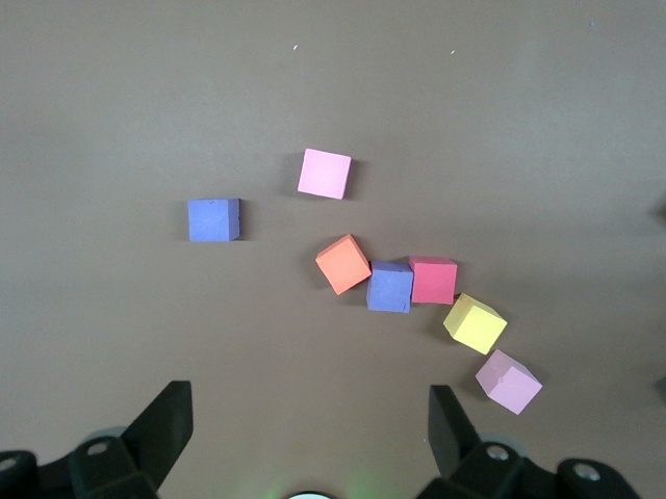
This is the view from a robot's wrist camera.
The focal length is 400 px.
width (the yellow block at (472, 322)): 79 mm
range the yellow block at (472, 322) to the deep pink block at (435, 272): 94 mm
